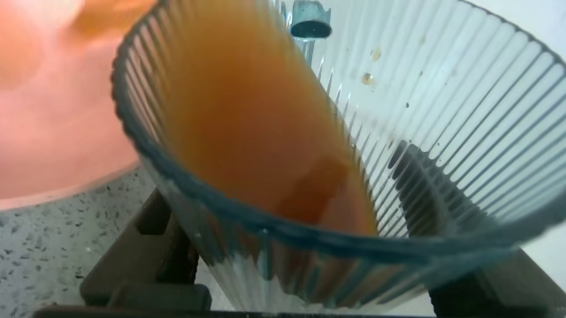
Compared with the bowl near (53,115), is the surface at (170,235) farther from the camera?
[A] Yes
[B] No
[B] No
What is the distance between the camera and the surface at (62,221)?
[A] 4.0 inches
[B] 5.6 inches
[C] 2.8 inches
[B] 5.6 inches
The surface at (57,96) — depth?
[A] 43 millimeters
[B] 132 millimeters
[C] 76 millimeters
[B] 132 millimeters
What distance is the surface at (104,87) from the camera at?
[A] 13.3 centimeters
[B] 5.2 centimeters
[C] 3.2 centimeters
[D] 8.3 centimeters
[A] 13.3 centimeters
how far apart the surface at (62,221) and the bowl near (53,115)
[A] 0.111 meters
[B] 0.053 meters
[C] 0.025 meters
[B] 0.053 meters
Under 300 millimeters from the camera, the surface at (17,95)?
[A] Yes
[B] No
[A] Yes
